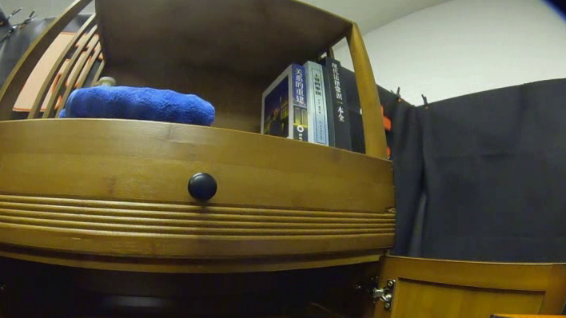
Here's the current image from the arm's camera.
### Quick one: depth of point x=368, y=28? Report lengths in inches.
Approximately 75.6 in.

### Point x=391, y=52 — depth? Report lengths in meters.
Point x=391, y=52 sits about 1.605 m away.

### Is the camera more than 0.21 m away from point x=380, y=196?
yes

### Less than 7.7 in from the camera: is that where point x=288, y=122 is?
no

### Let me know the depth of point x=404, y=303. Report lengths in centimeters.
25.0 cm from the camera.

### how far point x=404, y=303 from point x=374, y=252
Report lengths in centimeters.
Straight line: 8.9 cm.

